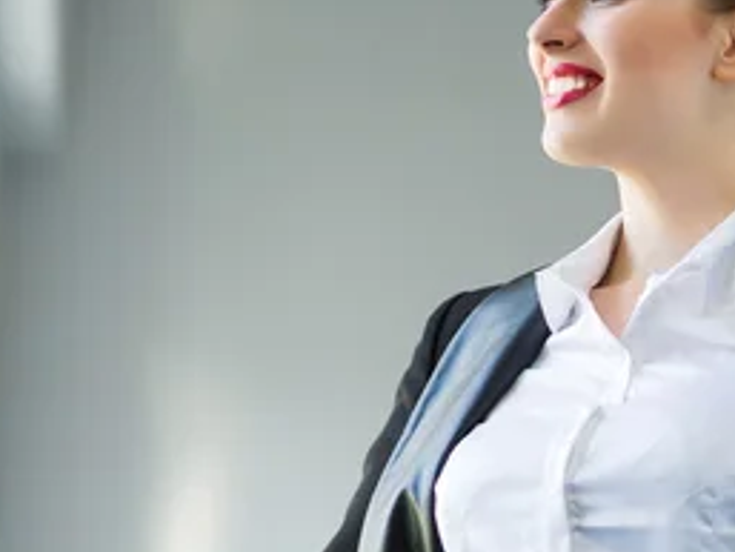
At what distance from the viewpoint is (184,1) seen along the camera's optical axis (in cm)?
522

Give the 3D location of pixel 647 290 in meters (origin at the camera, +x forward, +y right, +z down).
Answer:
(1.42, 0.17, 0.01)

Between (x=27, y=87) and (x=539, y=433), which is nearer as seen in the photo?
(x=539, y=433)

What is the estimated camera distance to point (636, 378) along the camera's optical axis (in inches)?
54.6

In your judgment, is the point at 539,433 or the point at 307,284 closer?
the point at 539,433

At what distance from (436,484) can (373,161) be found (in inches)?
145

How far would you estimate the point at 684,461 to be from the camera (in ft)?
4.28

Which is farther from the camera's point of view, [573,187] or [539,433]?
[573,187]

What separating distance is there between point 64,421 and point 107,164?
1.93 feet

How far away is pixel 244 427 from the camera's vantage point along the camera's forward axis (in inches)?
197

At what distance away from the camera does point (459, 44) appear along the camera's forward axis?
5.15 metres

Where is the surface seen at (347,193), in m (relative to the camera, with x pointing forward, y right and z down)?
(5.08, -0.04, -0.18)

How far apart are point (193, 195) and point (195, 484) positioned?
0.65 m

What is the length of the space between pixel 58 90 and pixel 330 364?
837 millimetres

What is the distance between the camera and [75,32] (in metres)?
5.21

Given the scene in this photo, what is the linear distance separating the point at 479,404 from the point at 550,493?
0.43 ft

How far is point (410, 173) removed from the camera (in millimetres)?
5078

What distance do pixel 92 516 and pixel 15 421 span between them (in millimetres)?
269

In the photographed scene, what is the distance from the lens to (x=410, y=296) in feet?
16.5

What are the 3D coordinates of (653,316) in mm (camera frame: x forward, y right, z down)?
(1410, 175, 24)

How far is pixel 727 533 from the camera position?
4.24 feet
